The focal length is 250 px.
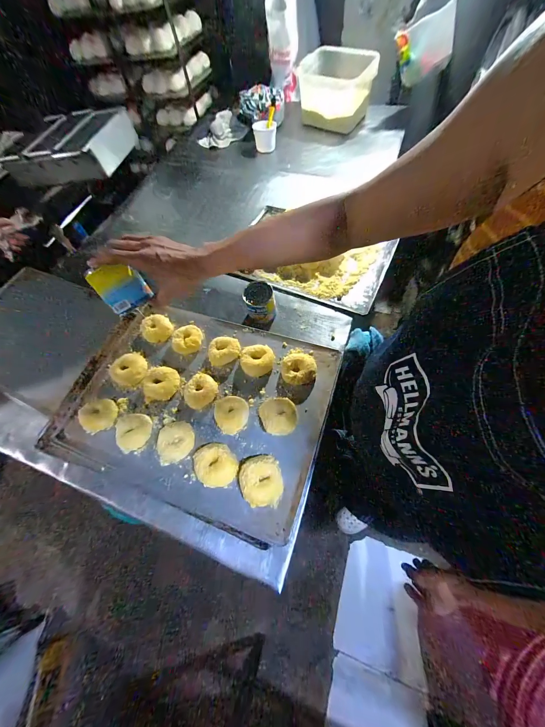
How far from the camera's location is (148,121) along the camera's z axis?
4.473 ft

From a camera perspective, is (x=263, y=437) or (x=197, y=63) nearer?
(x=263, y=437)

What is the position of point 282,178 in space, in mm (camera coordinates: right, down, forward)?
(38, -670, 918)

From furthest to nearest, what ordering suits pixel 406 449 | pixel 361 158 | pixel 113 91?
pixel 113 91, pixel 361 158, pixel 406 449

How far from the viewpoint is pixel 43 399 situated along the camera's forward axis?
0.611 m

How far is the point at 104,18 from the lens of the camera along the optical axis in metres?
1.149

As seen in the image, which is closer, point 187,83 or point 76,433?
point 76,433

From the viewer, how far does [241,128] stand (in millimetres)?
1124

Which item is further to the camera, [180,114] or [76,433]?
[180,114]

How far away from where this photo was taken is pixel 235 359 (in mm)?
497

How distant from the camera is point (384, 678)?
0.965 metres

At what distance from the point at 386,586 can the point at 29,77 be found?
3087 millimetres

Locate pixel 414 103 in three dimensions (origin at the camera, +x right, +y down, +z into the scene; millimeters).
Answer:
(569, -1043, 1017)

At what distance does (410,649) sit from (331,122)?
2189 mm

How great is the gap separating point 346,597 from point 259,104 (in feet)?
7.250

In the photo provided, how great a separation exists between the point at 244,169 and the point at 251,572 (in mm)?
1219

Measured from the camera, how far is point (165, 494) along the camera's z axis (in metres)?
0.409

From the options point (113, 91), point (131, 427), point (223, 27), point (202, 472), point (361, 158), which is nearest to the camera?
point (202, 472)

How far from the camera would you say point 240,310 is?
0.675m

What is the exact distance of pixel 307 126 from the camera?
108.7 centimetres

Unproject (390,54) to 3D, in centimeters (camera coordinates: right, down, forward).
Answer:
(42.8, -111.9, 92.0)

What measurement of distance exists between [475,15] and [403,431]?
1480mm

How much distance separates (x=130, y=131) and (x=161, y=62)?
0.528 m
